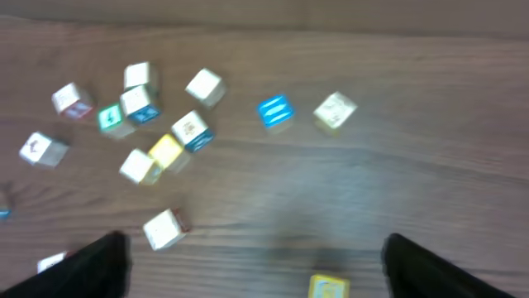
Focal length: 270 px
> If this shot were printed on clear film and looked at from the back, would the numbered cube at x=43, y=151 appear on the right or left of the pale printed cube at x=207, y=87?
Right
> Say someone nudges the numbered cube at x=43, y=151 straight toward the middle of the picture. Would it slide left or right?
Right
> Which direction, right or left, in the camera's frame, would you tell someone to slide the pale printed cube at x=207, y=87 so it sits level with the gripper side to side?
Right
